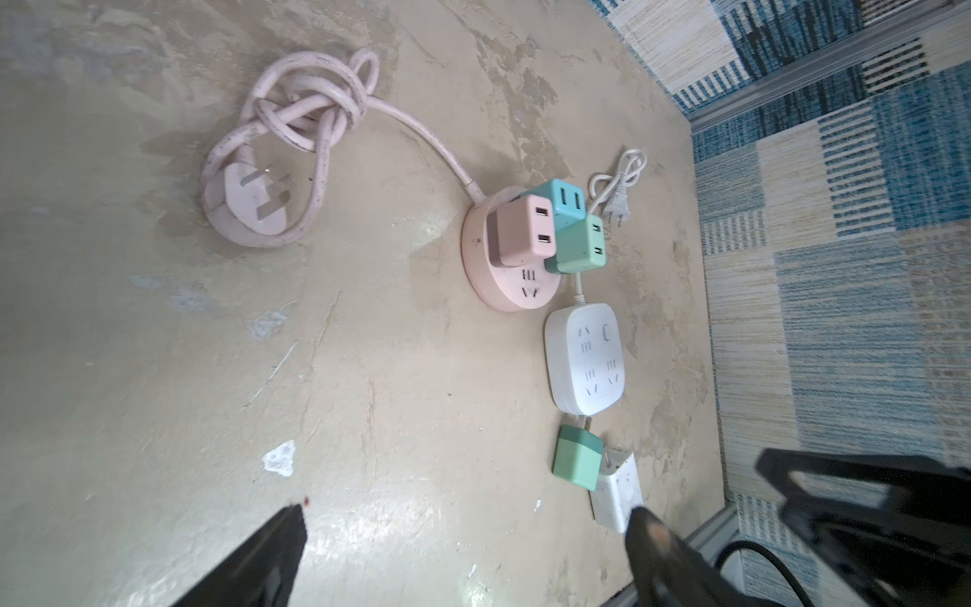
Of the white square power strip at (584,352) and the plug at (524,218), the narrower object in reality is the plug.
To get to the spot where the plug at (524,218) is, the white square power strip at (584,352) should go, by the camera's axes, 7.5 cm to the left, 10.2 cm up and 9.5 cm back.
